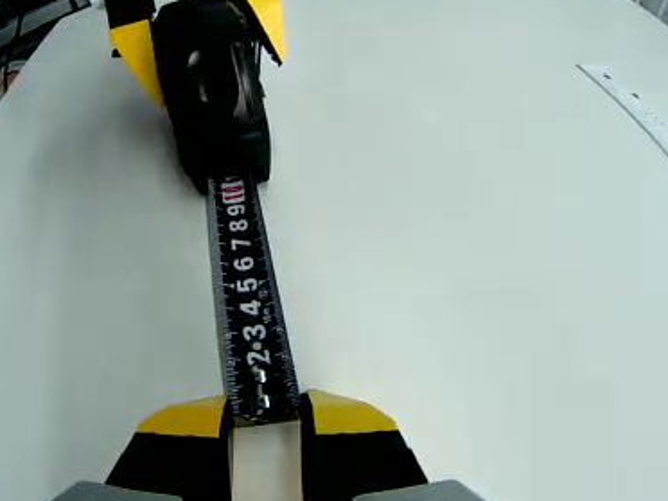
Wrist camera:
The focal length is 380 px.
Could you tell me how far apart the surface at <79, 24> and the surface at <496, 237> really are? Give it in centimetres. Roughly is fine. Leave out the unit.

56

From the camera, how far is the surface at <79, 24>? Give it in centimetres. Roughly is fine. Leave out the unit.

37

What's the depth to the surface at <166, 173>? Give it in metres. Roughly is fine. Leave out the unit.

0.19

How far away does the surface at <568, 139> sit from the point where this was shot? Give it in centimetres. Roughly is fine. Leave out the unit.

22

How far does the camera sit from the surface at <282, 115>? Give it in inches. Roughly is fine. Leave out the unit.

9

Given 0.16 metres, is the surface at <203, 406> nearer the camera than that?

Yes.

